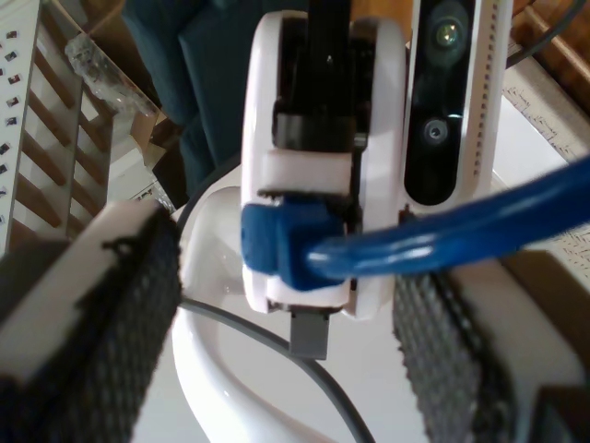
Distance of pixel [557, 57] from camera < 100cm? No.
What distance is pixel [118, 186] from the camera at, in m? About 5.673m.
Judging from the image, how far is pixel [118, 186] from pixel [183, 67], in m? About 3.571m.
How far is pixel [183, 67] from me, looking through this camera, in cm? About 238.0cm.
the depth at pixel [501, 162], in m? About 1.644m.
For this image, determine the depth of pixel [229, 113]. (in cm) About 273.8cm.
